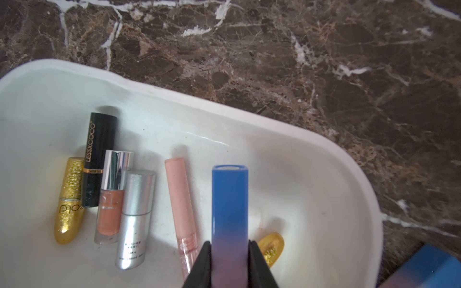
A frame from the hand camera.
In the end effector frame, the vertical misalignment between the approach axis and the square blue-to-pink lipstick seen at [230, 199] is 27 millimetres up.
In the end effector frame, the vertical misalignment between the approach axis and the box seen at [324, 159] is 41 millimetres up.
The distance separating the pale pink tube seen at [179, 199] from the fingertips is 63 millimetres.
